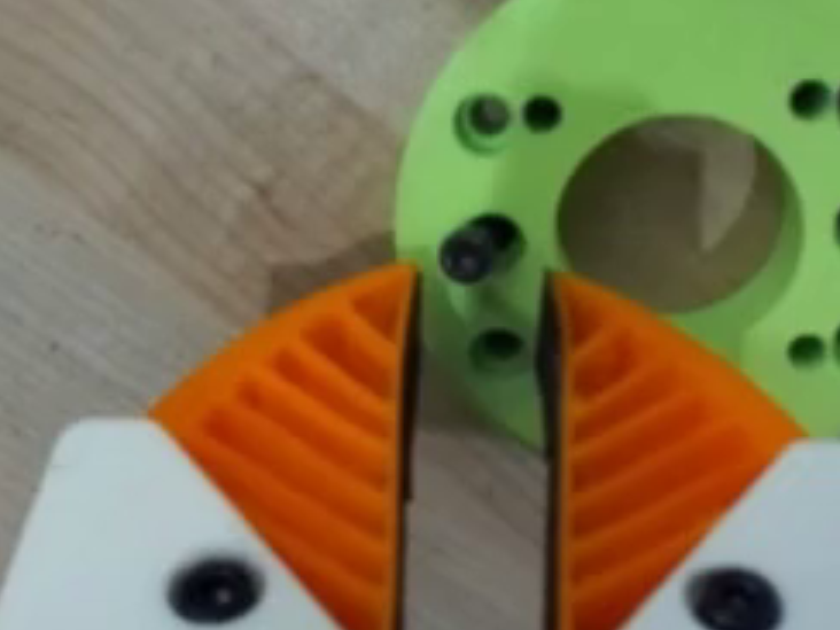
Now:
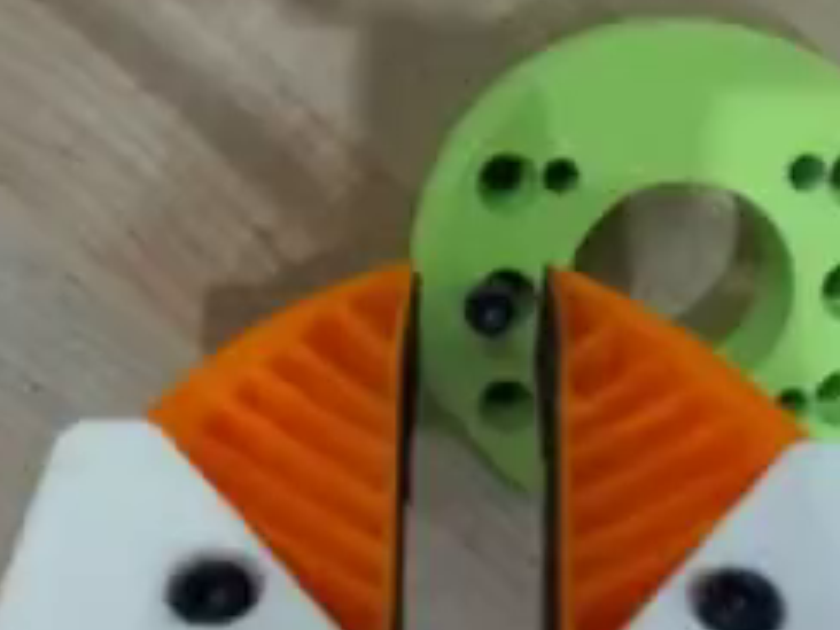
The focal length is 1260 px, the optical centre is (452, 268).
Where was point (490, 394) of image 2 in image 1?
[482, 342]
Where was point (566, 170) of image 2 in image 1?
[547, 108]
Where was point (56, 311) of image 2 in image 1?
[67, 270]
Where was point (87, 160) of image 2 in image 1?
[85, 120]
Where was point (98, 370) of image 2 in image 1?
[110, 326]
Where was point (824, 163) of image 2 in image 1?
[830, 89]
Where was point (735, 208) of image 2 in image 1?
[750, 144]
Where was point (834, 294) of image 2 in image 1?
out of view
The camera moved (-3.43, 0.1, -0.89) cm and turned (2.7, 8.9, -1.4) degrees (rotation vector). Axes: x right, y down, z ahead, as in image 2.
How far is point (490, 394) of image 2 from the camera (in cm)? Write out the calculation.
Match in image 1: (482, 342)
Lens distortion: small
With the camera's turn undone = (482, 342) rotated by (-2.7, -8.9, 1.4) degrees = (282, 401)
Parallax in x = 282 − 490 = -208 px
Pixels from centre = 282 − 452 = -170 px
Depth = (focal length × move right − pixels from centre × move ahead) / parallax = (1260 × (-3.43) − (-170) × (-0.89)) / (-208) = (-4321.8 − 151.3) / (-208) = -4473.1 / (-208) = 21.5 cm
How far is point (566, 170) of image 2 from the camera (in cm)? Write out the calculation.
Match in image 1: (547, 108)
Lens distortion: small
With the camera's turn undone = (547, 108) rotated by (-2.7, -8.9, 1.4) degrees = (354, 168)
Parallax in x = 354 − 566 = -212 px
Pixels from centre = 354 − 452 = -98 px
Depth = (focal length × move right − pixels from centre × move ahead) / parallax = (1260 × (-3.43) − (-98) × (-0.89)) / (-212) = (-4321.8 − 87.22) / (-212) = -4409.02 / (-212) = 20.8 cm
